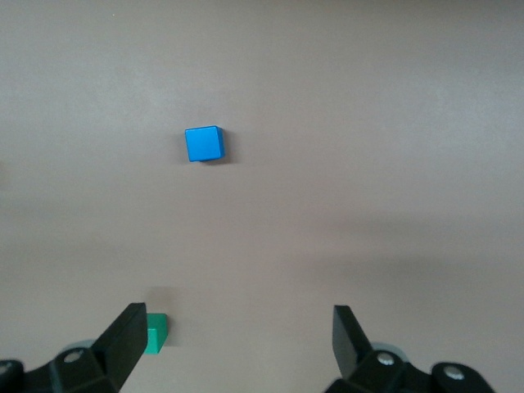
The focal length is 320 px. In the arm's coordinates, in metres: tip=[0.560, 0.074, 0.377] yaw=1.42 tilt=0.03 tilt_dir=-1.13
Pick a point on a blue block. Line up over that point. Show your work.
Blue block: pixel (205, 141)
Going straight down, the gripper lands at: (261, 203)
Offset right in the image: about -0.081 m
Offset up in the image: about 0.103 m
Image right, in the arm's axes = (cos(yaw), sin(yaw)) = (cos(1.42), sin(1.42)) = (0.150, 0.989)
Image up, in the arm's axes = (-sin(yaw), cos(yaw)) = (-0.989, 0.150)
Move = offset right * image right + offset up * image up = -0.081 * (0.150, 0.989) + 0.103 * (-0.989, 0.150) = (-0.114, -0.065) m
New position = tip + move = (0.560, 0.074) + (-0.114, -0.065) = (0.446, 0.009) m
Length of the move = sqrt((-0.114)^2 + (-0.065)^2) = 0.131 m
Lined up already (within 0.02 m)? 0.131 >= 0.02, so no
